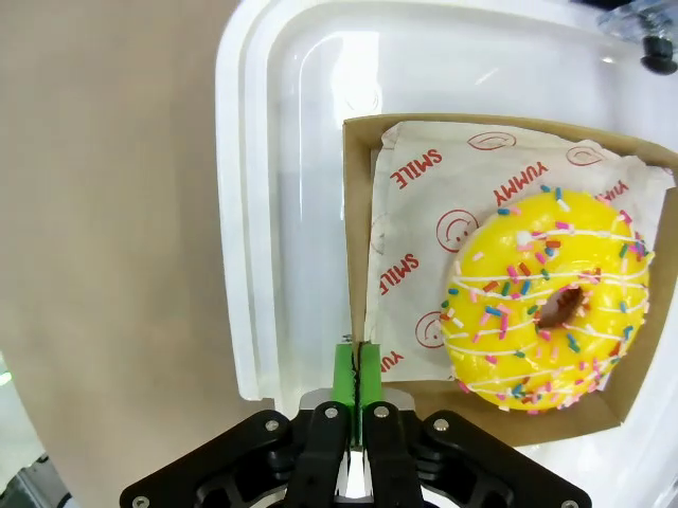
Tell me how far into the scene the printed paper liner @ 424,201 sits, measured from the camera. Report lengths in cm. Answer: 13.5 cm
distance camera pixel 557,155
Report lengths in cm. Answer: 12.4 cm
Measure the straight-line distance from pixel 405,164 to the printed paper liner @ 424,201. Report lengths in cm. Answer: 1.5 cm
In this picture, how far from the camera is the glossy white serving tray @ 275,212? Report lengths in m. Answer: 0.147 m
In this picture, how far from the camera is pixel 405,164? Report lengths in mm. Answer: 133 mm
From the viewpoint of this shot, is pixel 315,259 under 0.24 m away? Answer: yes
